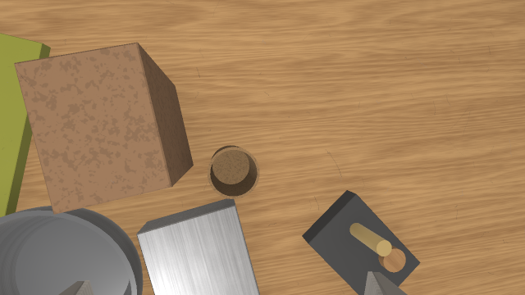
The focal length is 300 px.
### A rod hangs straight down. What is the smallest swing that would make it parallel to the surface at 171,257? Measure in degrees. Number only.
90

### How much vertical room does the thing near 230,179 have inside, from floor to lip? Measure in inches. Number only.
2

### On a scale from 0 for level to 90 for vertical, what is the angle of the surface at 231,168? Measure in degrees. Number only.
0

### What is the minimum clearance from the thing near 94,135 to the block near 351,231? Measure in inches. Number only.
5

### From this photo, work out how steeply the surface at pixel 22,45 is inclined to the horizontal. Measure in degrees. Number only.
0

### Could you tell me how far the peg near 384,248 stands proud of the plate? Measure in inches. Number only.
2

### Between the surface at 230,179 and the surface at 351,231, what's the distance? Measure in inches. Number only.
5

